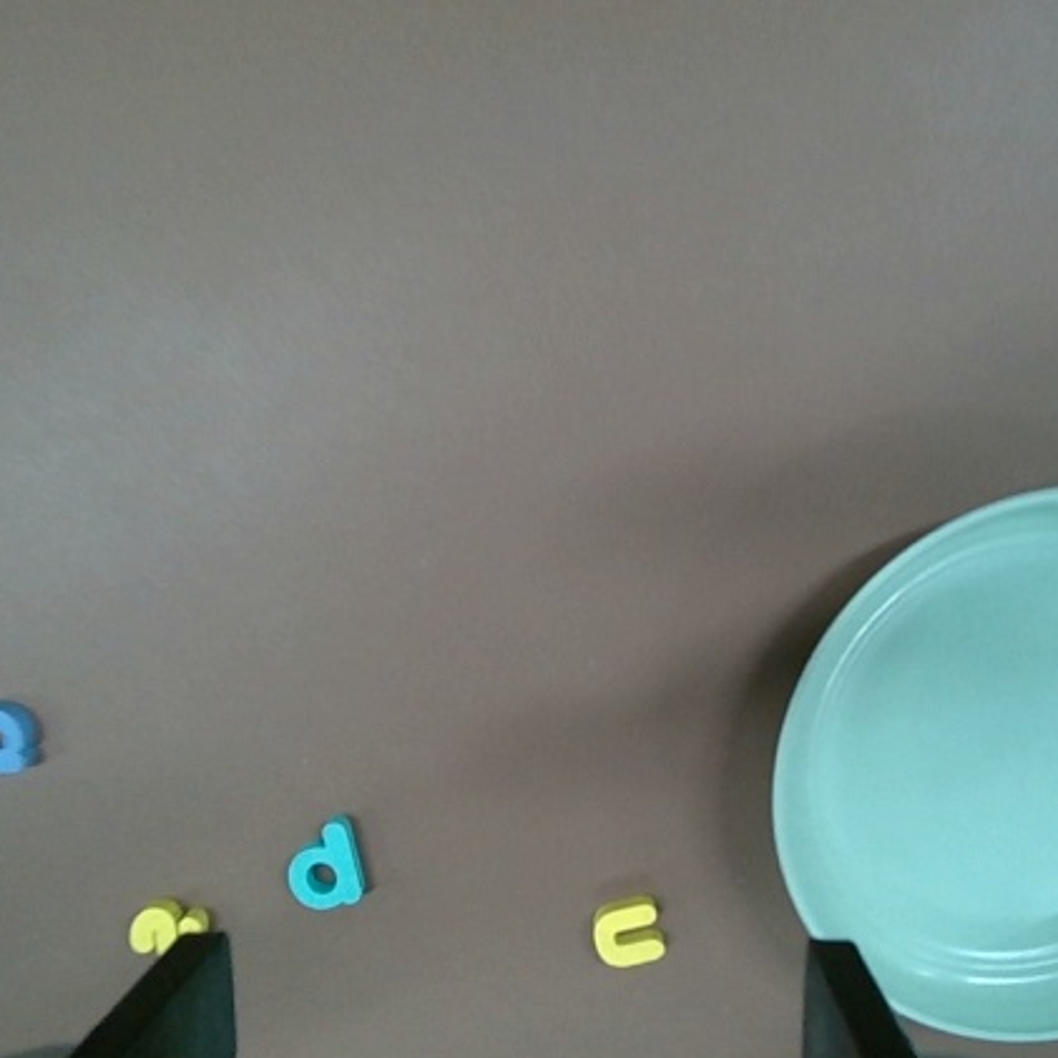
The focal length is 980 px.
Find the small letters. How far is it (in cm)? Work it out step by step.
Pixel: (327, 863)
Endpoints: (317, 838), (335, 909)
Span in the image = √((335 - 317)² + (909 - 838)²) = 73 px
Real span ≈ 2.7 cm
Depth = focal length × real span / span in the image = 980 × 2.7 / 73 = 36.2 cm
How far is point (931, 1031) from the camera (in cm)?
37.6
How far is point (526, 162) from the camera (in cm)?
30.9
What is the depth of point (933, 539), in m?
0.31
